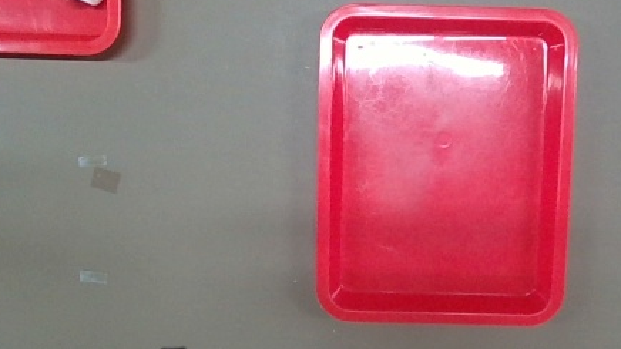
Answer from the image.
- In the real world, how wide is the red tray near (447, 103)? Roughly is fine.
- Something like 263 mm.
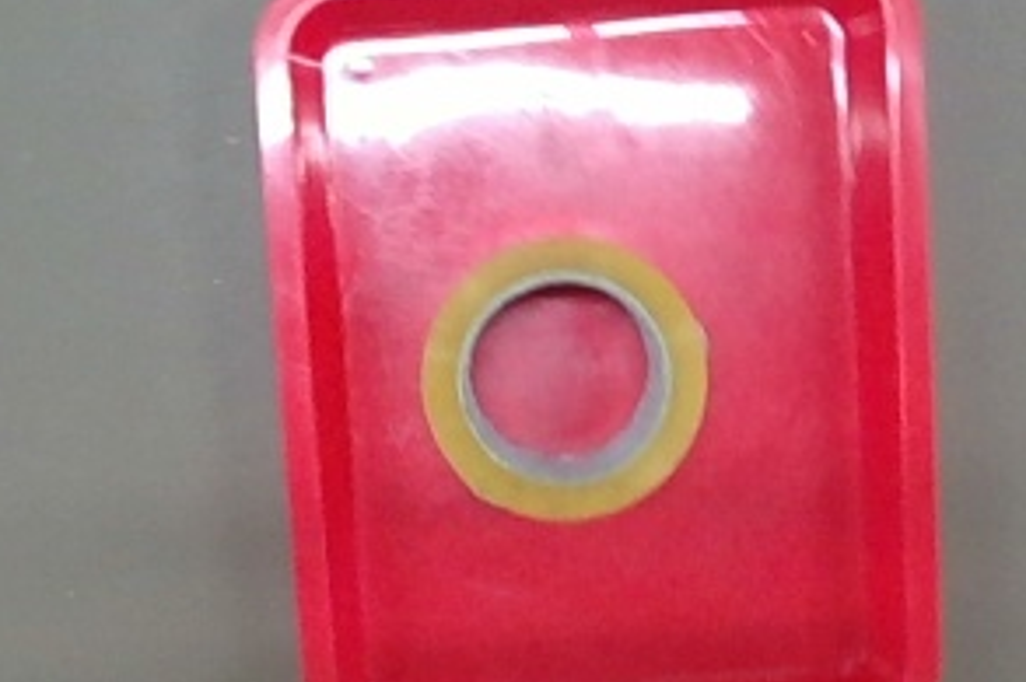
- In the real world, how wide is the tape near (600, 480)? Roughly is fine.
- Something like 117 mm.
